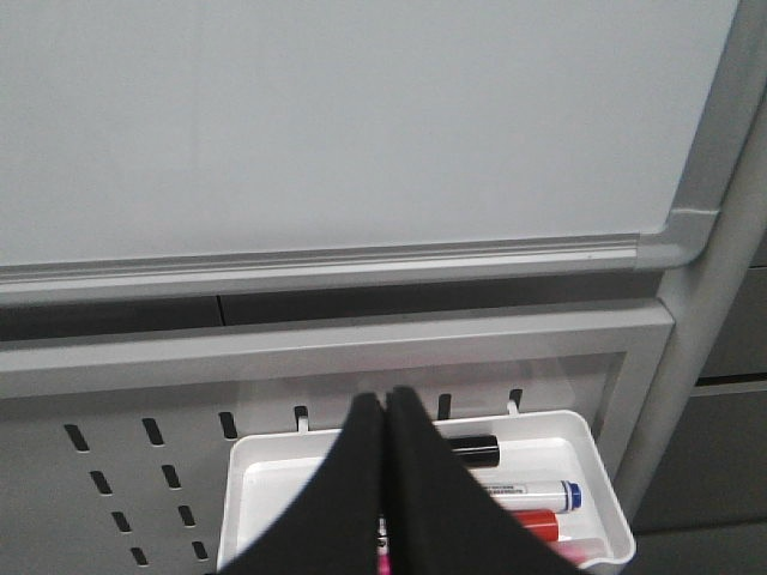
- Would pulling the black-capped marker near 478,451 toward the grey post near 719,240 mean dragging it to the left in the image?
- no
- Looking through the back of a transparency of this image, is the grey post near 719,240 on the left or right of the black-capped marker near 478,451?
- left
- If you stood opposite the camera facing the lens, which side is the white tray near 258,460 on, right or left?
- right
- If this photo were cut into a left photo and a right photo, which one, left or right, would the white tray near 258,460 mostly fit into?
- left
